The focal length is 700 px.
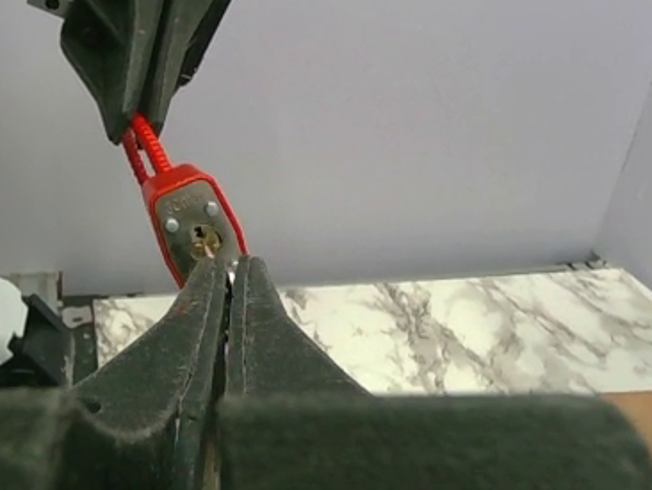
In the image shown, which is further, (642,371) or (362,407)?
(642,371)

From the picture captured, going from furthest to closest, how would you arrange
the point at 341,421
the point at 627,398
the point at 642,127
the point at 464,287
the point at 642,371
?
the point at 642,127 > the point at 464,287 > the point at 642,371 > the point at 627,398 > the point at 341,421

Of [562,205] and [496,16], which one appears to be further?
[562,205]

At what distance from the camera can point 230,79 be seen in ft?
2.383

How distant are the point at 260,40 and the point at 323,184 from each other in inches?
7.73

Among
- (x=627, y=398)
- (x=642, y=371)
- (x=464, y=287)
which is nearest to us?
(x=627, y=398)

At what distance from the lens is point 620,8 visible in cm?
85.7

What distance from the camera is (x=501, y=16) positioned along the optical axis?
80.5 cm

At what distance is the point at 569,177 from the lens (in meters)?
0.968

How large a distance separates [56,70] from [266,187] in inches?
10.63

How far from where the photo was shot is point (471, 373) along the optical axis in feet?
2.452

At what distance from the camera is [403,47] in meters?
0.780

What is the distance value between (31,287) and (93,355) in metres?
0.131

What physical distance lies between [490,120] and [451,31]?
136mm

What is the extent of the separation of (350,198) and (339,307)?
13.7cm

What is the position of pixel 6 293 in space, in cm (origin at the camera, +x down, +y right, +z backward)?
(3.3, -21.8, -46.2)

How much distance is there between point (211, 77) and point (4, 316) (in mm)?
363

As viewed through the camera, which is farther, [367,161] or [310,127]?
[367,161]

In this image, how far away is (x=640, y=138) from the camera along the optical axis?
37.74 inches

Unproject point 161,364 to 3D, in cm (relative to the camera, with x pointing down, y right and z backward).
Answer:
(1.5, -2.1, -9.0)

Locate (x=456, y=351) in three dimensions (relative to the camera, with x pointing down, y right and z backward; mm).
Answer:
(113, 138, -774)

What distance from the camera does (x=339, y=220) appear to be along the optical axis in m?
0.871

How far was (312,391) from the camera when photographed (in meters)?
0.081
